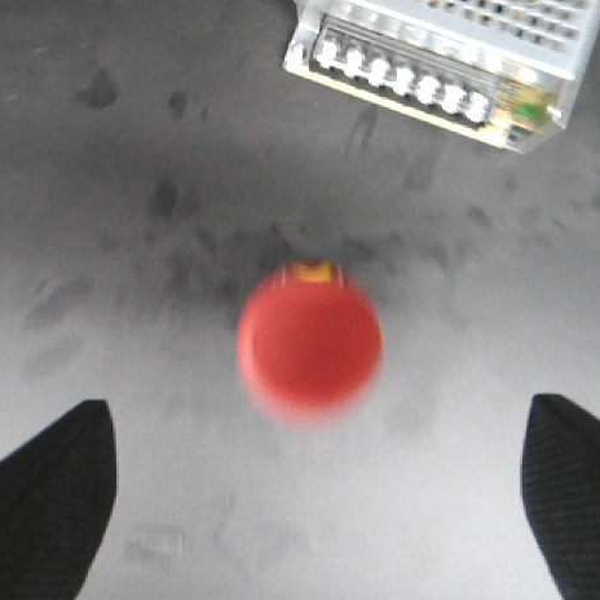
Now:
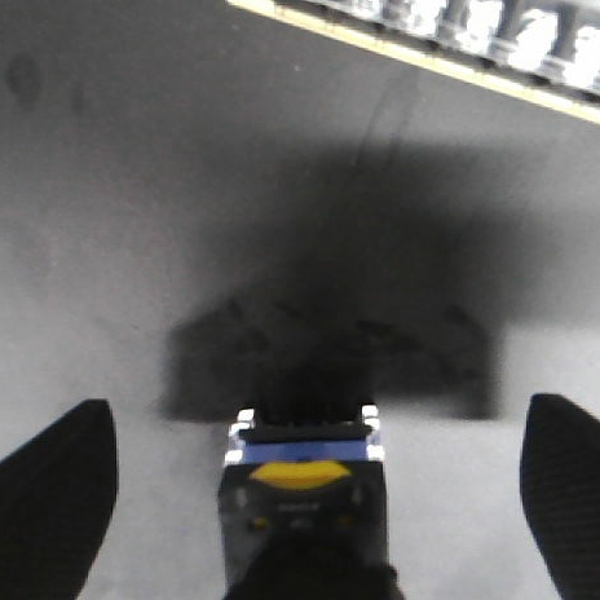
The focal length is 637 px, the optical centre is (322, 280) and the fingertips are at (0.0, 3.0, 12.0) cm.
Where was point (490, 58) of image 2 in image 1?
[408, 96]
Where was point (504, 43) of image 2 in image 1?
[415, 89]
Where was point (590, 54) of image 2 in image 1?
[452, 95]
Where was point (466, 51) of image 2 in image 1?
[398, 93]
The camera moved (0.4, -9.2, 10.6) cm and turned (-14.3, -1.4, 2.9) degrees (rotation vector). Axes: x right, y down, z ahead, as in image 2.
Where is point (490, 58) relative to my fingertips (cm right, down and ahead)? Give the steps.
Same point in image 1: (408, 96)
Lens distortion: small
Without the rotation = (408, 96) rotated by (14.3, 1.4, -2.9) degrees = (420, -100)
Parallax in y = -100 - 58 = -158 px
Pixels from centre = -100 - 280 = -380 px
Depth = (focal length * move down - pixels from centre * move ahead) / parallax = (637 * (-9.2) - (-380) * 10.6) / (-158) = (-5860.4 - (-4028)) / (-158) = -1832.4 / (-158) = 11.6 cm
Right of the camera = (x - centre x) * depth / focal length = (490 - 322) * 11.6 / 637 = 3.1 cm
Down from the camera = (y - centre y) * depth / focal length = (58 - 280) * 11.6 / 637 = -4.0 cm
Offset = (right, down, depth) - fingertips = (3.1, -4.0, 11.6) - (0.0, 3.0, 12.0) = (3.1, -7.0, -0.4) cm
Would the fingertips close on that exact spot? no
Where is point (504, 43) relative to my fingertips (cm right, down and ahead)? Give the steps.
Same point in image 1: (415, 89)
Lens distortion: small
Without the rotation = (415, 89) rotated by (14.3, 1.4, -2.9) degrees = (428, -110)
Parallax in y = -110 - 43 = -153 px
Pixels from centre = -110 - 280 = -390 px
Depth = (focal length * move down - pixels from centre * move ahead) / parallax = (637 * (-9.2) - (-390) * 10.6) / (-153) = (-5860.4 - (-4134)) / (-153) = -1726.4 / (-153) = 11.3 cm
Right of the camera = (x - centre x) * depth / focal length = (504 - 322) * 11.3 / 637 = 3.2 cm
Down from the camera = (y - centre y) * depth / focal length = (43 - 280) * 11.3 / 637 = -4.2 cm
Offset = (right, down, depth) - fingertips = (3.2, -4.2, 11.3) - (0.0, 3.0, 12.0) = (3.2, -7.2, -0.7) cm
Would the fingertips close on that exact spot? no
